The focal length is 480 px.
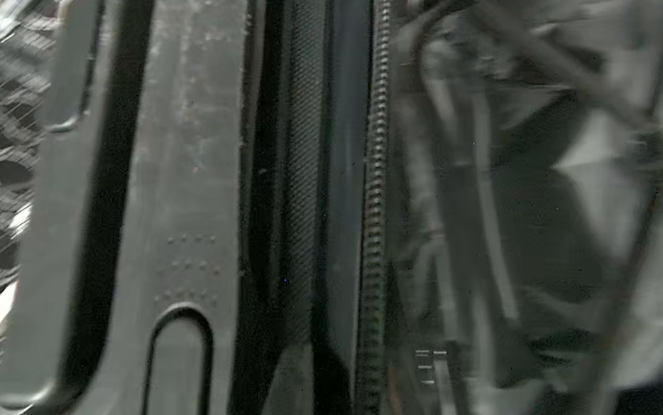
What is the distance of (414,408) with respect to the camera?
8.2cm

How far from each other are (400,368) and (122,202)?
0.242 ft

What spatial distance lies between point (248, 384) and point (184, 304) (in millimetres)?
19

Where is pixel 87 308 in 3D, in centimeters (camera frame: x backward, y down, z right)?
(-11.0, 1.9, -5.2)

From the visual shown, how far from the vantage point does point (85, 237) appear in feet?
0.366

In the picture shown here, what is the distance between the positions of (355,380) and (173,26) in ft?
0.280

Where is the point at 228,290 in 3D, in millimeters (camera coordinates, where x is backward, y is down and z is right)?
(-95, 14, -19)

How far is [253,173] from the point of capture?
0.104 m

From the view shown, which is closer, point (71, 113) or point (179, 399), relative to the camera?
point (179, 399)

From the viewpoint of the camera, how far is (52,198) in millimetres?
116

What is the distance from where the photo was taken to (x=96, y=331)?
11.2 cm

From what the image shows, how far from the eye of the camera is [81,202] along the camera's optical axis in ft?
0.369

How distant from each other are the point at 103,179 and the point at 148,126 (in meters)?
0.017

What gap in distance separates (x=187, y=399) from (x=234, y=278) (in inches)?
0.82

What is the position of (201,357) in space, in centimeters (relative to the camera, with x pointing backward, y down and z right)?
(-9.5, 2.5, -2.3)

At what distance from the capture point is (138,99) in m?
0.123

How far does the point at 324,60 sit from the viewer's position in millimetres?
108

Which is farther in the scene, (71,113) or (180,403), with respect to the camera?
(71,113)

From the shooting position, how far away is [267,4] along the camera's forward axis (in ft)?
0.363

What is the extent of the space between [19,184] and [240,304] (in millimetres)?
600
